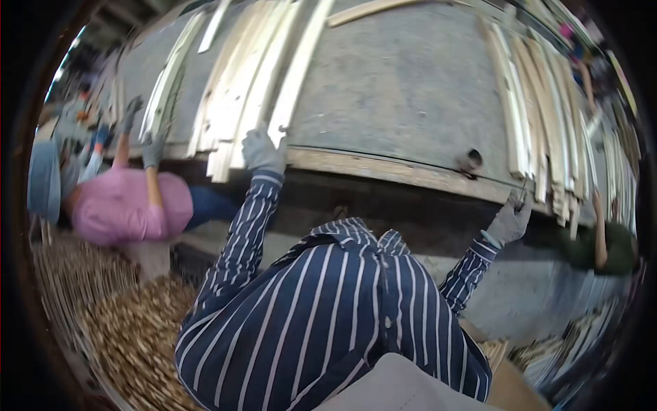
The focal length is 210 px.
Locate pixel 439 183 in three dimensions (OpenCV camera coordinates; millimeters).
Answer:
(297, -63, 521)

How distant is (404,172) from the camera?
528mm

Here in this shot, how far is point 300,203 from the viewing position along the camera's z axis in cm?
137.6

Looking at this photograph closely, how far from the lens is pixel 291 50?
21.03 inches

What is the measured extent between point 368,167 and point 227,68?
56.4cm

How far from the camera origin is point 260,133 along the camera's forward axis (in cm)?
42.3

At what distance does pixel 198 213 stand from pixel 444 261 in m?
1.55

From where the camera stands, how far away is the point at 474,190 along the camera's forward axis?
1.682ft

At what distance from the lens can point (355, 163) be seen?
53.9cm

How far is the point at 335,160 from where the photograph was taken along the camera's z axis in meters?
0.54

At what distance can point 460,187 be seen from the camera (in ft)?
1.69

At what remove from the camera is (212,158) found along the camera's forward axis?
1.751 feet

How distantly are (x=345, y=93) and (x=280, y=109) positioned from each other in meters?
0.19

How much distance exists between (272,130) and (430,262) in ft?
4.13

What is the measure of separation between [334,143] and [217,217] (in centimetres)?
81.5

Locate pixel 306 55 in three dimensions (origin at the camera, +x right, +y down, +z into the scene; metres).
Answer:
(-0.076, -0.463, 0.522)

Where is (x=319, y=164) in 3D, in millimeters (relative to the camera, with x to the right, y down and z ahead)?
(-30, -112, 551)
